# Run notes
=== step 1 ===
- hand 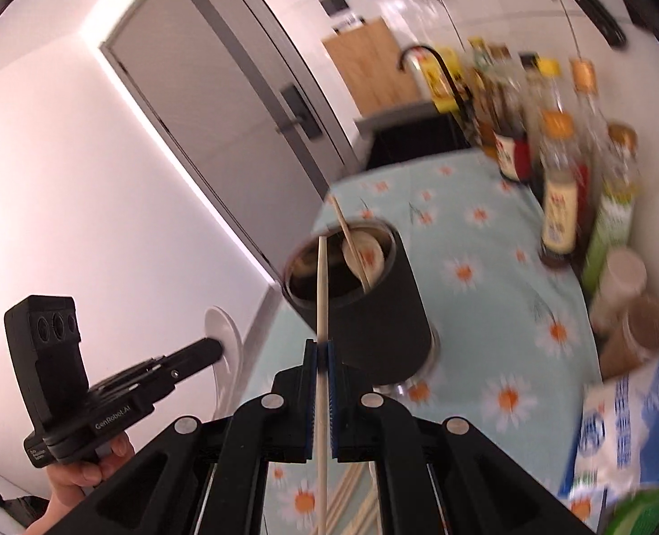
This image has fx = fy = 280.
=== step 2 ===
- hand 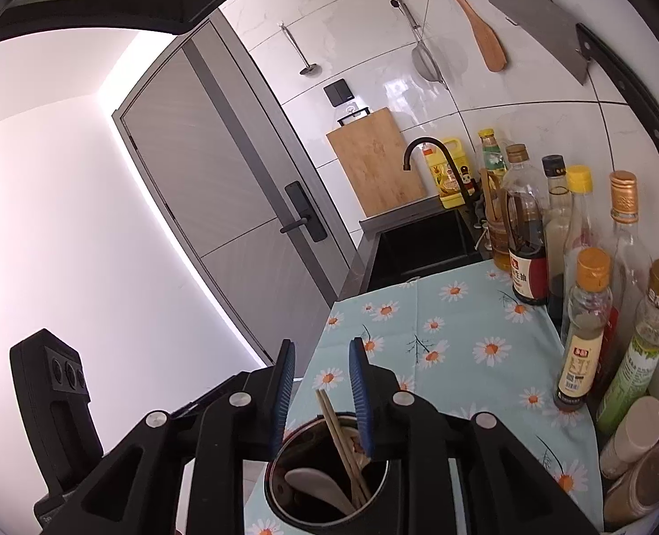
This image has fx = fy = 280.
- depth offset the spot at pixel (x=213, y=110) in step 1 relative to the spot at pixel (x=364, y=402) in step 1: 40.8 inches
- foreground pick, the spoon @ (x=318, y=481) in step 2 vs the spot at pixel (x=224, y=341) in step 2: the spoon @ (x=318, y=481) in step 2
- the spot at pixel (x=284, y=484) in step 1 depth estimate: 9.4 inches
